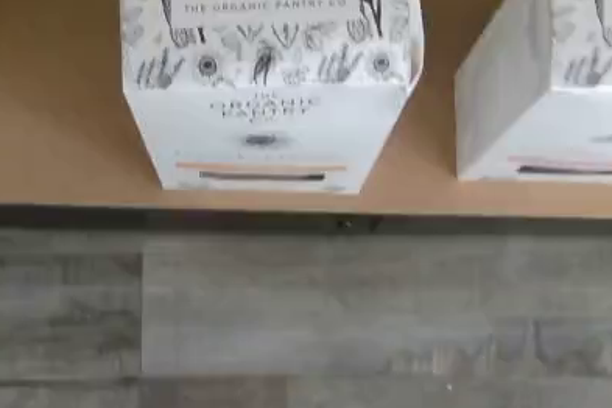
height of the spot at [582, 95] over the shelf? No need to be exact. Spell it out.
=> One hundred seventy-five millimetres.
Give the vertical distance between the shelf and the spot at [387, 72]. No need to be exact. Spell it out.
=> One hundred eighty-three millimetres.
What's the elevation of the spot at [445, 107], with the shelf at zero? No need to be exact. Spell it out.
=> Zero millimetres.
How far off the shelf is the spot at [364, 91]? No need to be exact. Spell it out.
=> One hundred seventy-four millimetres.
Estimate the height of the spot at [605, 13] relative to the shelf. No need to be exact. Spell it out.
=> One hundred eighty-three millimetres.
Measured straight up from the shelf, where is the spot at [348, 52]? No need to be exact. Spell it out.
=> One hundred eighty-six millimetres.
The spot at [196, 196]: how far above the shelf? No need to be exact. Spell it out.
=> Zero millimetres.
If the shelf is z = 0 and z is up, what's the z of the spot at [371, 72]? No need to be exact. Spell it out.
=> One hundred eighty-three millimetres.
